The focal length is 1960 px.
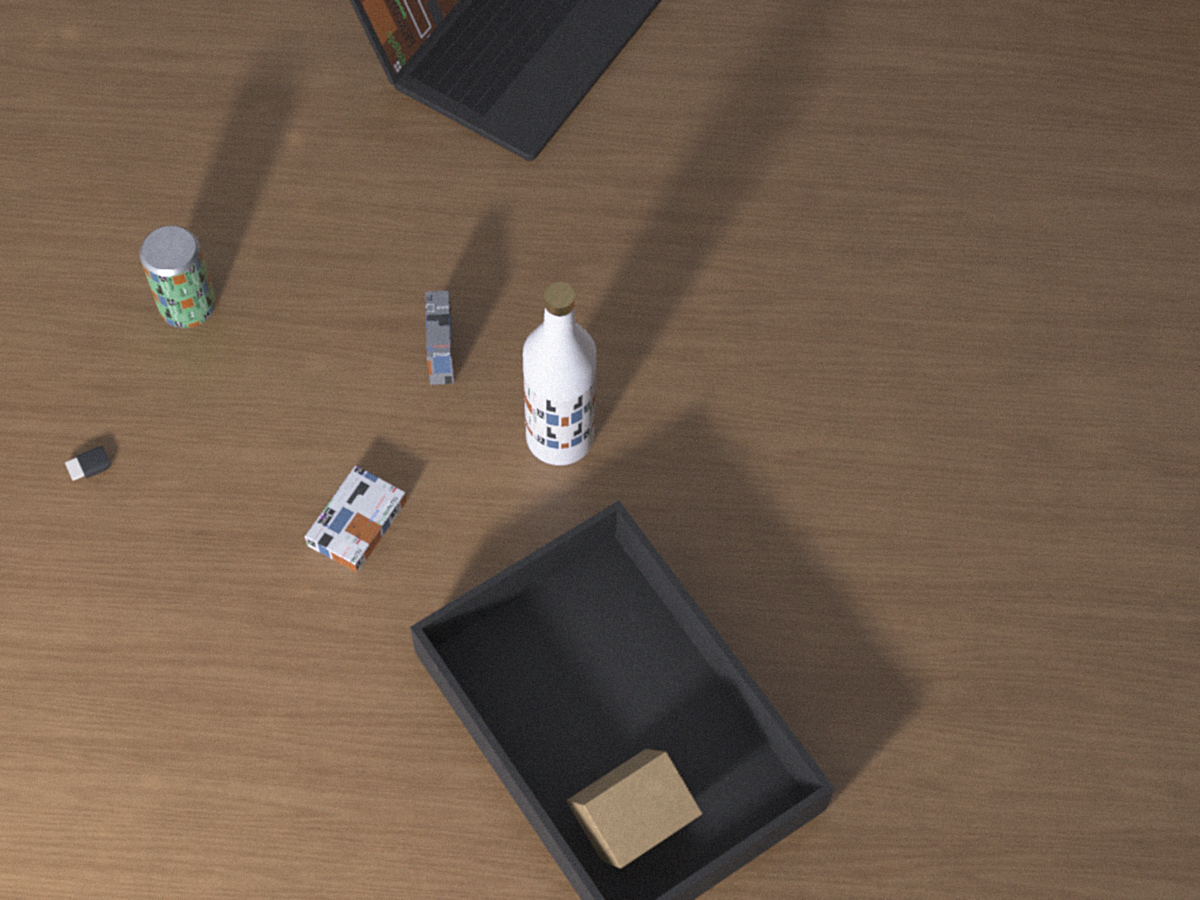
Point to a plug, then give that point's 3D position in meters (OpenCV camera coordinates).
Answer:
(89, 463), at (-0.562, 0.015, 2.163)

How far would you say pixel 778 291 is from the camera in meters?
2.293

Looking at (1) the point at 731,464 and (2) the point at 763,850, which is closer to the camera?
(2) the point at 763,850

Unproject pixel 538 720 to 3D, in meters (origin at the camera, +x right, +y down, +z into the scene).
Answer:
(-0.064, 0.282, 2.049)

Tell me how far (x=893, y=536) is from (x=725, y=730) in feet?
0.967

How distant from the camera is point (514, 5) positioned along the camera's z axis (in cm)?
246.1

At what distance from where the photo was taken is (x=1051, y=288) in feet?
7.550

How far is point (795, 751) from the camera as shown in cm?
196.9

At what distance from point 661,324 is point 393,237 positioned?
33.6 cm

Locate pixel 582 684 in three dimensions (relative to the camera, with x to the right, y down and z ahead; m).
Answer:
(-0.018, 0.247, 2.067)

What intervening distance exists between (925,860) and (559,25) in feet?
3.667

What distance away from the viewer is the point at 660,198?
92.49 inches

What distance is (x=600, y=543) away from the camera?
213.1cm

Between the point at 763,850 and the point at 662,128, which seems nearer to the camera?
the point at 763,850

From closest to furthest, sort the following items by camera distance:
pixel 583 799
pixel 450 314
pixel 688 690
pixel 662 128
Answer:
pixel 583 799, pixel 688 690, pixel 450 314, pixel 662 128

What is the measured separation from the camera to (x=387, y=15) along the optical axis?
235.6cm

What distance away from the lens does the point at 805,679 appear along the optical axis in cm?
207.7

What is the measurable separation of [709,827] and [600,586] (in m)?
0.287
